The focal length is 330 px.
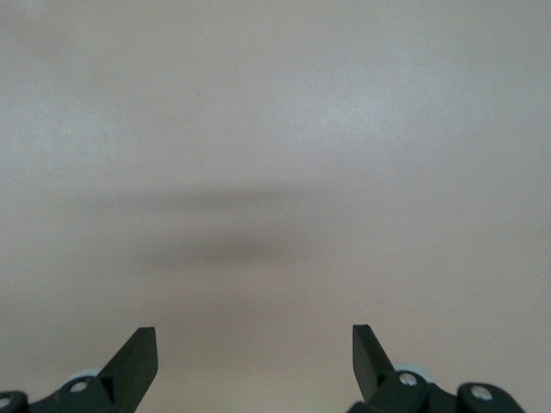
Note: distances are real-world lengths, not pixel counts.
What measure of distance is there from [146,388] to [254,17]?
542 millimetres

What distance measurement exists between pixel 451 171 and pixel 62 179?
68.0 centimetres

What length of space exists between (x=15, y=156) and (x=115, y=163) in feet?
0.62

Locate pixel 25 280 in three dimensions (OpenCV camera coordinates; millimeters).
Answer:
(-490, 142, 640)

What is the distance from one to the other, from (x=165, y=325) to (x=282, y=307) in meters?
0.23

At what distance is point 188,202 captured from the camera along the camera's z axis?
0.59 metres

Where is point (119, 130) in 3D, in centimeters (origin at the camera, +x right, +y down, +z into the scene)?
(-27.4, -13.4, 57.4)

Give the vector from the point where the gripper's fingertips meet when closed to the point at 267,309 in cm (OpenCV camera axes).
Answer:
(-0.8, 12.9, 45.4)

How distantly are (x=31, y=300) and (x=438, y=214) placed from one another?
78.1cm

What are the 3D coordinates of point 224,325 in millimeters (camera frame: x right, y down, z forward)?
(-101, 224, 630)

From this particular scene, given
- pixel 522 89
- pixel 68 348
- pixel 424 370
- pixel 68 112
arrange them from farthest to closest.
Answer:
1. pixel 68 348
2. pixel 424 370
3. pixel 68 112
4. pixel 522 89

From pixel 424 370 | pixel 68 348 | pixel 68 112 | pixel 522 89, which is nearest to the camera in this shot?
pixel 522 89

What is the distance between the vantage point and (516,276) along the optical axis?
575 mm

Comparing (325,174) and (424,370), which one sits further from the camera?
(424,370)

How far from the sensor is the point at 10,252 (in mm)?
632

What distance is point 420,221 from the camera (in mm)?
569

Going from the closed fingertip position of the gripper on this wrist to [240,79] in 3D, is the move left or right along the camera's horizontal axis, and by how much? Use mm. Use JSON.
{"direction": "left", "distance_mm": 50}

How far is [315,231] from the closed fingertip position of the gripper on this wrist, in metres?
0.43

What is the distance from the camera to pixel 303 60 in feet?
1.75

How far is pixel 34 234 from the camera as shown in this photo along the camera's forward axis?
2.037 ft

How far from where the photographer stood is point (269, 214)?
1.918 feet

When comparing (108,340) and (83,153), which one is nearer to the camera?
(83,153)

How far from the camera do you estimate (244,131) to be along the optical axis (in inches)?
22.07

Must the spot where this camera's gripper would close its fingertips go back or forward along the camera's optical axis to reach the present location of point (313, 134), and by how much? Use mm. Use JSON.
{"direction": "forward", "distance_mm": 390}

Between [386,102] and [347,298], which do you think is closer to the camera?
[386,102]

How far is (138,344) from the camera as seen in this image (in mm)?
132

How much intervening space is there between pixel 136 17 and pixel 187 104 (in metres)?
0.16
